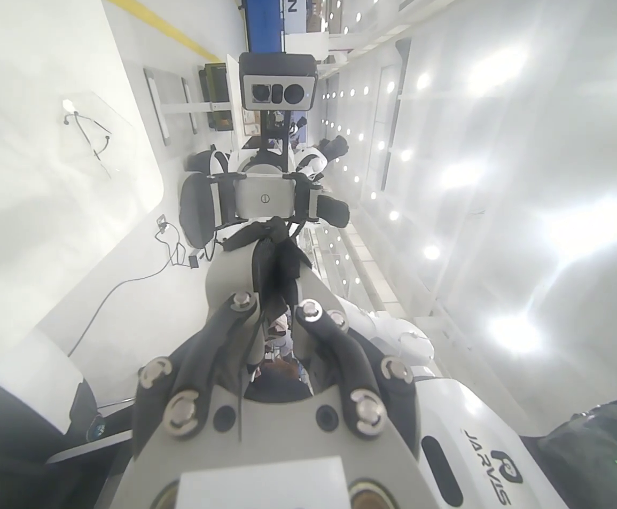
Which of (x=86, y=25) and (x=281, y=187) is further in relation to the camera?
(x=86, y=25)

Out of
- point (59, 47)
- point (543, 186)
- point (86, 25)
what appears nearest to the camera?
point (59, 47)

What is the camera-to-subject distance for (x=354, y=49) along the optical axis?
658.0 centimetres

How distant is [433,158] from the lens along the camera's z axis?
214.43 inches

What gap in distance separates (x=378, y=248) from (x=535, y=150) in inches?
145.26

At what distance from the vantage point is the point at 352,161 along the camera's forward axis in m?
7.615

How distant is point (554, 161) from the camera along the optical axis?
151.47 inches

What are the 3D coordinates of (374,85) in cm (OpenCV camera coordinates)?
(178.6, -477.2, 683.2)

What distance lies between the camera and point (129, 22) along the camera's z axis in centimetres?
140.3

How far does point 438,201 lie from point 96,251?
6.098 m

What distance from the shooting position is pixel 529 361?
14.466 feet

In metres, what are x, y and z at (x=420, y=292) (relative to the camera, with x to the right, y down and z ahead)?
(2.623, 0.910, 6.115)

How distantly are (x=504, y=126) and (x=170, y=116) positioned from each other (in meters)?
5.126

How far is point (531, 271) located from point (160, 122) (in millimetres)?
5446

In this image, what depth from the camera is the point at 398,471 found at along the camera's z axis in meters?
0.056

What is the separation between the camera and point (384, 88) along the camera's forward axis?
21.036 ft

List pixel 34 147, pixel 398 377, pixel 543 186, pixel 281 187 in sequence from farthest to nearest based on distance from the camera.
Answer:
pixel 543 186 → pixel 34 147 → pixel 281 187 → pixel 398 377

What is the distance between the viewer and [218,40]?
11.252 feet

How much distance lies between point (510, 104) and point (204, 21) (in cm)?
481.2

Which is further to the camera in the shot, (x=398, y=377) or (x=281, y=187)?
(x=281, y=187)

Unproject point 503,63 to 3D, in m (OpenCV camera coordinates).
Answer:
(3.143, -3.141, 4.217)

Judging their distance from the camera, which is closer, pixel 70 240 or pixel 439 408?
pixel 70 240

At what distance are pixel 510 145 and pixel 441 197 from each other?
1.349 meters
